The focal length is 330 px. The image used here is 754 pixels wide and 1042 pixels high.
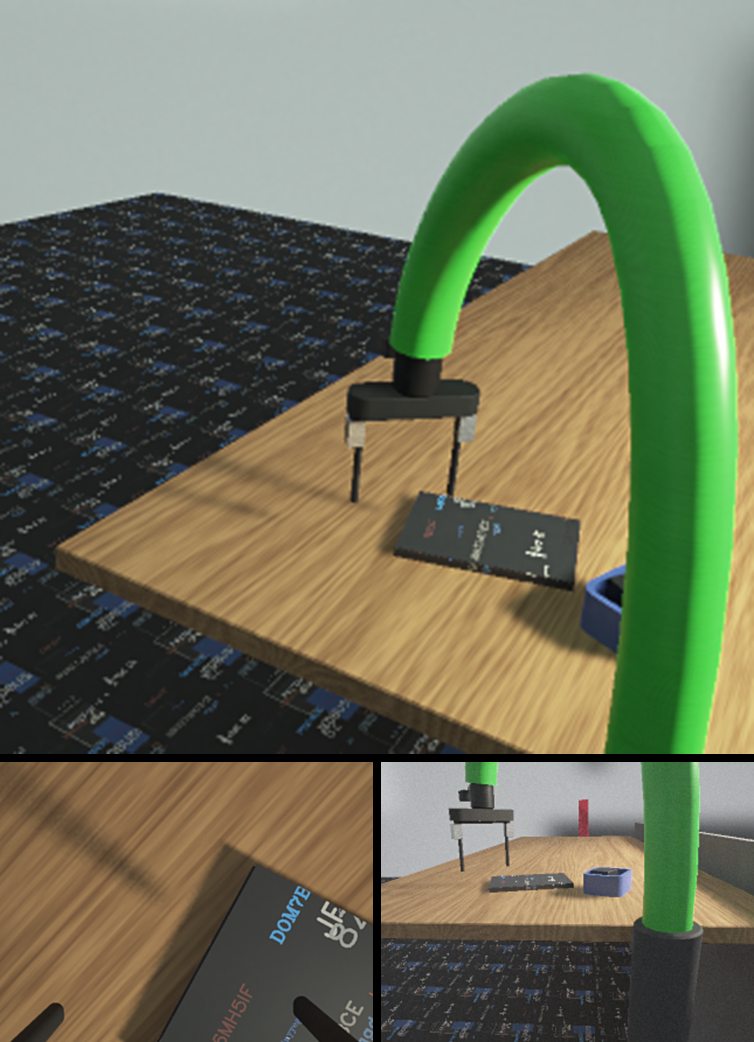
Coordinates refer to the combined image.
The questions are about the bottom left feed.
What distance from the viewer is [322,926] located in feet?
0.60

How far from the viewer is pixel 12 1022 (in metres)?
0.19

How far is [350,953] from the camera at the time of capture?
0.18 metres

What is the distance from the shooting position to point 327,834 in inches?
7.64

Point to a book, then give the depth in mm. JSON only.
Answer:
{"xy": [260, 985], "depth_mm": 184}

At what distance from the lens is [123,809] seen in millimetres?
192

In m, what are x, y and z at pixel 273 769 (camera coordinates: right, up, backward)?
(0.051, 0.077, -0.193)

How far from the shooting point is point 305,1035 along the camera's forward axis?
18.5 cm

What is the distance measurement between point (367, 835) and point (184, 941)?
124 millimetres

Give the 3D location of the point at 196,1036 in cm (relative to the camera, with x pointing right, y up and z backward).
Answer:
(0.5, -7.6, -18.4)

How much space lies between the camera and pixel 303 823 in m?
0.19

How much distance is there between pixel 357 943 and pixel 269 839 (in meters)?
0.08

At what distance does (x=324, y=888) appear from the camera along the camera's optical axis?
0.20 meters

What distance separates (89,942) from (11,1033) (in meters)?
0.07
